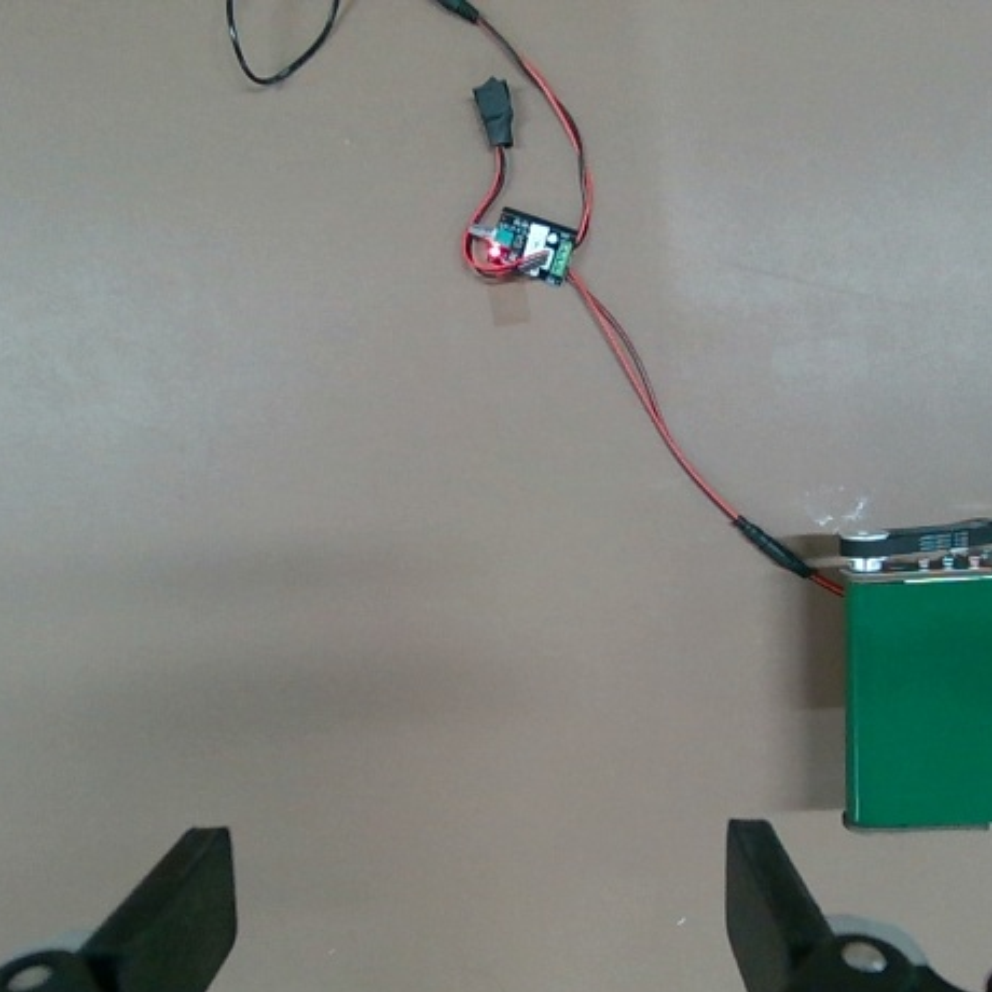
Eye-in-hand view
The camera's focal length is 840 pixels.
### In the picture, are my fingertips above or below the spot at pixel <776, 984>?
above

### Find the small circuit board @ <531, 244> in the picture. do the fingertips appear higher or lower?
lower

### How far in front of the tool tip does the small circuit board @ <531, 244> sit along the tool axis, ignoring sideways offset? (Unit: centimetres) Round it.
37 centimetres

